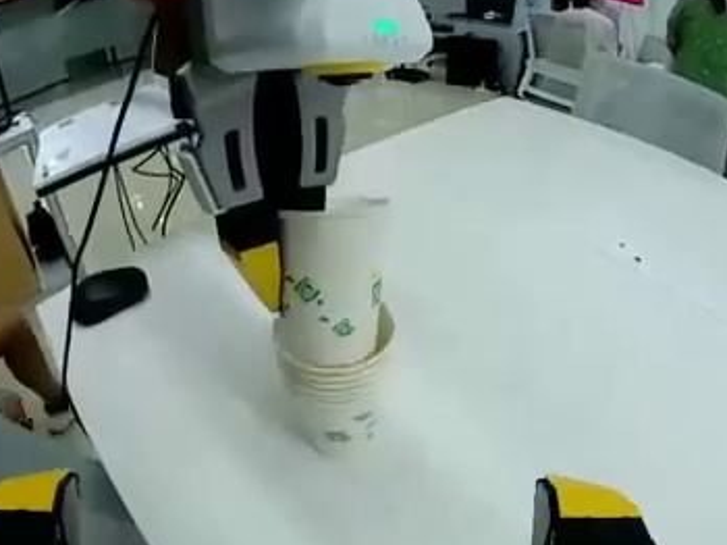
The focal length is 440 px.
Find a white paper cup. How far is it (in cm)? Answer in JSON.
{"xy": [335, 244], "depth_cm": 20.8}
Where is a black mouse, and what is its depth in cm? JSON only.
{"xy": [109, 292], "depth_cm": 45.6}
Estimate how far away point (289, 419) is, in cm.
33.3
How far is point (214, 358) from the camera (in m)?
0.394
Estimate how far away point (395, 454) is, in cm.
29.8
